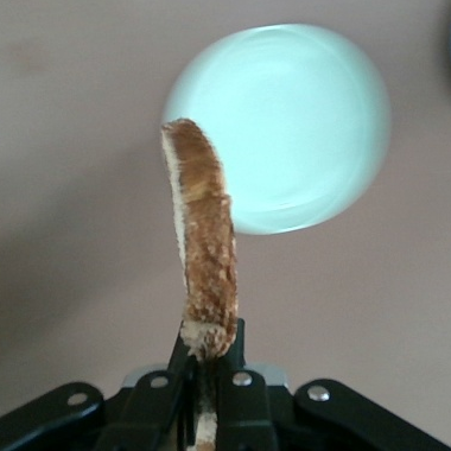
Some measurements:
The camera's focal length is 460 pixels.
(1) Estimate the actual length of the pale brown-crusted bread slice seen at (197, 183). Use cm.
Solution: 7.1cm
